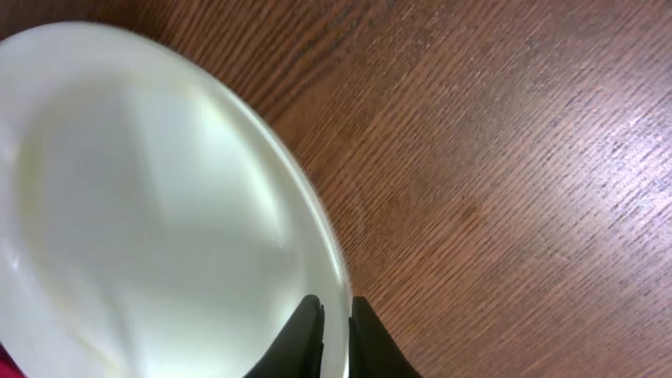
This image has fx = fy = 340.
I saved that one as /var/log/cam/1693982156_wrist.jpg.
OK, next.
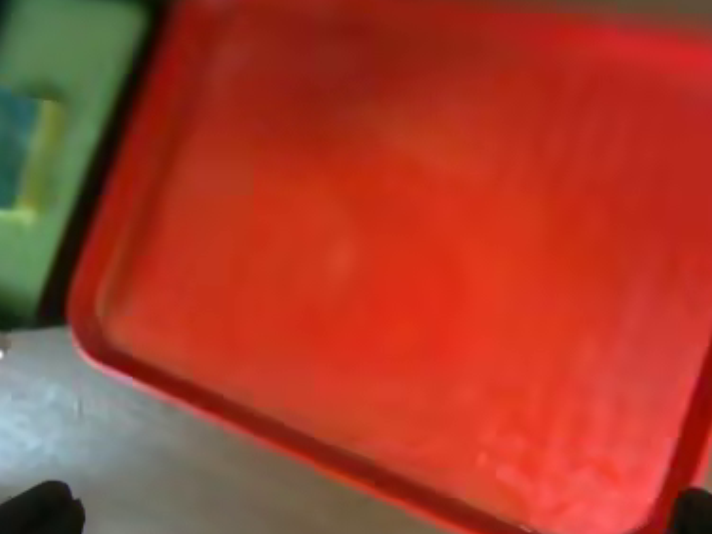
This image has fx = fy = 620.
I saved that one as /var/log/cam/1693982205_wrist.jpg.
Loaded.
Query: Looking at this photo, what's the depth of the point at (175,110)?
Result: around 45.7 cm
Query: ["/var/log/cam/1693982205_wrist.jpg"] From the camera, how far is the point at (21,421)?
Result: around 45.2 cm
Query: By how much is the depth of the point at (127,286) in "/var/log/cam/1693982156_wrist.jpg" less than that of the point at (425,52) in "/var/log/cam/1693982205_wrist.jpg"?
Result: 26.8 cm
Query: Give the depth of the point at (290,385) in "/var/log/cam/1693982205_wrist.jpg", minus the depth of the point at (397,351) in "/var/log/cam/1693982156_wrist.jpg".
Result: 32.4 cm
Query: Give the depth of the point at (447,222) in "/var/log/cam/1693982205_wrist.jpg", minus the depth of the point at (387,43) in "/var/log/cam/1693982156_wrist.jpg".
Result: 24.5 cm
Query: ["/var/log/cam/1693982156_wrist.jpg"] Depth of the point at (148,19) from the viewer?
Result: around 14.2 cm
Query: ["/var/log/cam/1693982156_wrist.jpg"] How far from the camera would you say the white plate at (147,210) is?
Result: around 12.5 cm
